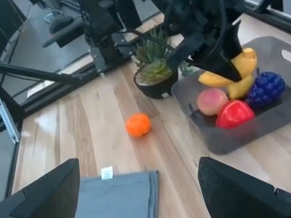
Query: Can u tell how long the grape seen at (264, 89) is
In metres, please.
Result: 0.061 m
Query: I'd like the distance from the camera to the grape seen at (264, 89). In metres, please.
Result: 0.405 m
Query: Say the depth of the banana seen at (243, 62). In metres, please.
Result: 0.365 m
